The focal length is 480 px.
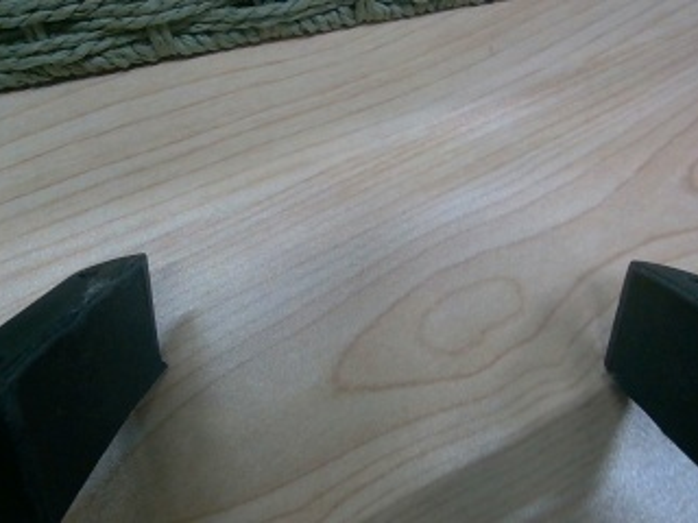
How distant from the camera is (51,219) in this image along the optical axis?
0.11 metres

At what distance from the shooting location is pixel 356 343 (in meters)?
0.10

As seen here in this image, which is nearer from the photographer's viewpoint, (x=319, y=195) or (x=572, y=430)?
(x=572, y=430)

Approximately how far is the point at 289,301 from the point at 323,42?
0.08 metres

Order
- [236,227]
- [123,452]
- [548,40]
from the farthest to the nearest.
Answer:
[548,40] > [236,227] > [123,452]

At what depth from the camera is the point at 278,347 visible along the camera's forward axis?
9.6cm

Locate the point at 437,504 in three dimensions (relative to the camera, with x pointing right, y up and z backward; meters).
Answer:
(0.016, -0.043, -0.084)

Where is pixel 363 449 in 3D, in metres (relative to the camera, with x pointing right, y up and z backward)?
(0.003, -0.035, -0.088)

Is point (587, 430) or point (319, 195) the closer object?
point (587, 430)

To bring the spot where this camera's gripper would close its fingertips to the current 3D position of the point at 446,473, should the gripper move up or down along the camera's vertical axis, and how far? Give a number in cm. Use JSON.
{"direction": "down", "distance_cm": 3.1}

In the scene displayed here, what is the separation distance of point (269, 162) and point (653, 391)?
91 millimetres

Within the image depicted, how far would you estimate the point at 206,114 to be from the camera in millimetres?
122

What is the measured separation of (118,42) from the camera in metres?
0.12

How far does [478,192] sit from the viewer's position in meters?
0.11

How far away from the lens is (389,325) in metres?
0.10

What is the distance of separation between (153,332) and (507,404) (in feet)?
0.22

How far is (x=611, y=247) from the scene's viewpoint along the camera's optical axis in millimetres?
107

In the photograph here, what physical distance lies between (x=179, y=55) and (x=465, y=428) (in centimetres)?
11.9

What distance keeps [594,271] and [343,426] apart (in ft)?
0.21

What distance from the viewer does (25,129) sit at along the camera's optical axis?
118mm

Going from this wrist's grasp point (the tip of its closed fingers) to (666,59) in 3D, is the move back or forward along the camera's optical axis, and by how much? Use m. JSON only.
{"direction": "forward", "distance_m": 0.020}

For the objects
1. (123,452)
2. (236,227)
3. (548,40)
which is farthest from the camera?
(548,40)

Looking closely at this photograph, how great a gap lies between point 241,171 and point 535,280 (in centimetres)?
7.2

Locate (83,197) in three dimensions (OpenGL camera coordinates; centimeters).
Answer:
(-6.3, 1.5, -11.0)

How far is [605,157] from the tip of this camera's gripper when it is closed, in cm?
6.6

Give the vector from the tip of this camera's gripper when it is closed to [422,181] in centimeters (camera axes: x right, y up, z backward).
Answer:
(1.0, 2.7, 0.0)

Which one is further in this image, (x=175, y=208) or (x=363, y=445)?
(x=175, y=208)
